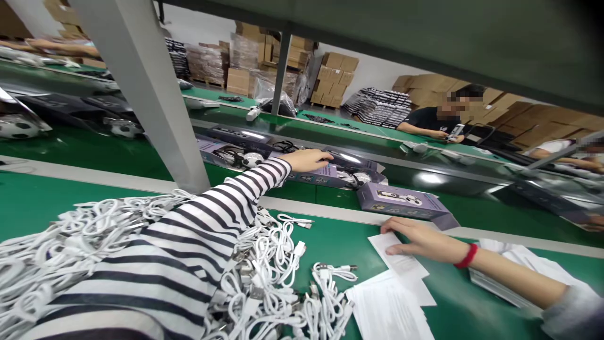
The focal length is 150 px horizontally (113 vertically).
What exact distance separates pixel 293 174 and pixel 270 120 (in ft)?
2.48

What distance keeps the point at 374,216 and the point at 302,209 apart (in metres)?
0.17

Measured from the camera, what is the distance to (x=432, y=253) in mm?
245

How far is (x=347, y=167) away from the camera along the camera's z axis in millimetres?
488

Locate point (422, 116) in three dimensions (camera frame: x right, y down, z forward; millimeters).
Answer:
(1045, -614, 1277)

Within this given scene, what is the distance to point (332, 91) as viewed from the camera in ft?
13.97

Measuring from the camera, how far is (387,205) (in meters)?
0.36

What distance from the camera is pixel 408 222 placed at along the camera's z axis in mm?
305

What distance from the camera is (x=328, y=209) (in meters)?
0.34

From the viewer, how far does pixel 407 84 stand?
3.78 meters

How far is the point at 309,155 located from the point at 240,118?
2.262 ft

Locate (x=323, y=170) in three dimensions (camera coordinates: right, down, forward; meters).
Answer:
(0.058, 0.003, 0.395)

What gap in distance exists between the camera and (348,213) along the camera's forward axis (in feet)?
1.13

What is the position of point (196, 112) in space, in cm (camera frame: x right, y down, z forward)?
(-54.9, -39.8, 77.6)

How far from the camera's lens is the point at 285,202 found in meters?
0.34
